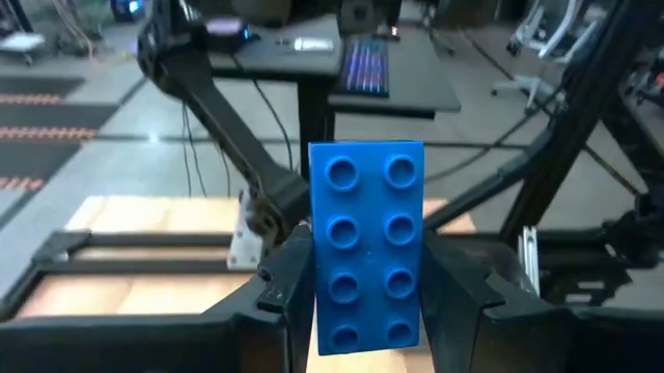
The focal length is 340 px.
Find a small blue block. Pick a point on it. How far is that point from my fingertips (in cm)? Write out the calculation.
Where the fingertips would meet: at (365, 248), depth ~ 11.0 cm
Small blue block: at (367, 174), depth ~ 9.1 cm
Ahead = object depth - fingertip depth = 9.1 - 11.0 = -1.9 cm
Right of the fingertips ~ -0.1 cm
Down from the fingertips ~ -2.3 cm
Total distance = sqrt(ahead**2 + right**2 + down**2) = sqrt((-1.9)**2 + (-0.1)**2 + (-2.3)**2) = 3.0 cm
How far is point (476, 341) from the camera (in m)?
0.065
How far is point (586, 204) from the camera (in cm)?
187.9
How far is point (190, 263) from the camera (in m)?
0.529
